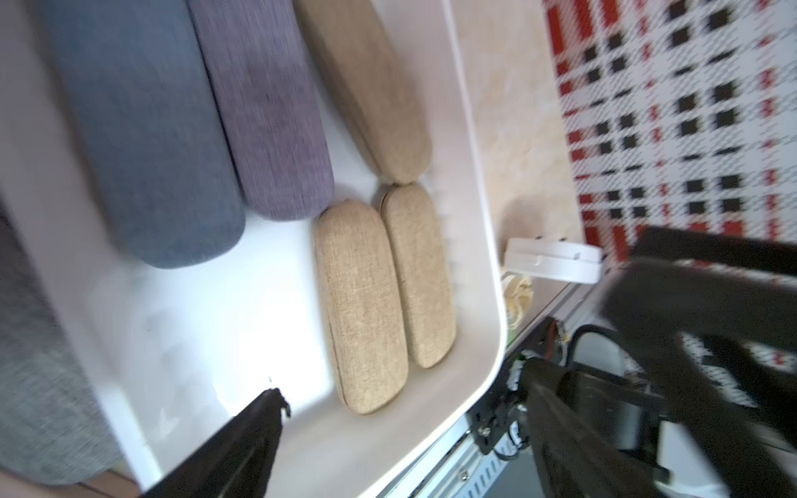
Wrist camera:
Q: Where would you grab the grey fabric case at <250, 38>, its right or left side, to pull it in toward the middle of the image?
A: Right
Q: Assuming grippers parked at each side edge of the image and the closer one picks things up, will the right gripper pick up the grey fabric case at <250, 38>?
A: No
